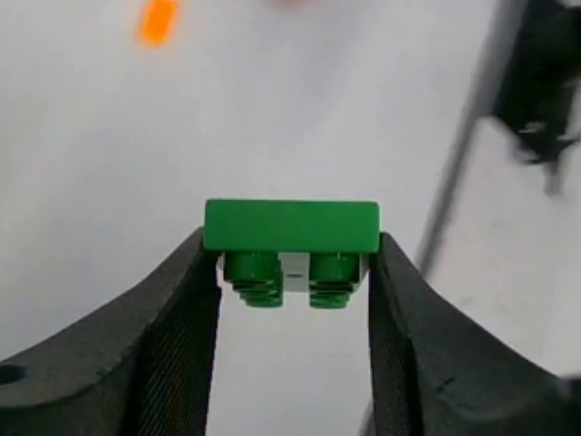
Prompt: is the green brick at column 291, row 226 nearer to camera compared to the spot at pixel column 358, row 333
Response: yes

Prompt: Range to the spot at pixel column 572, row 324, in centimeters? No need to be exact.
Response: 58cm

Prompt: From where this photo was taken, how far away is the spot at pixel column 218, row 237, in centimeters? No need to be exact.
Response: 12cm

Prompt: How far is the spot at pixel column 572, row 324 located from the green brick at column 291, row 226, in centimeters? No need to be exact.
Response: 52cm

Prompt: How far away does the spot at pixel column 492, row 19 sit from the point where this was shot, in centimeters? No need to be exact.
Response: 60cm

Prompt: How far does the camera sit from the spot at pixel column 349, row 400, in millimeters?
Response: 447mm

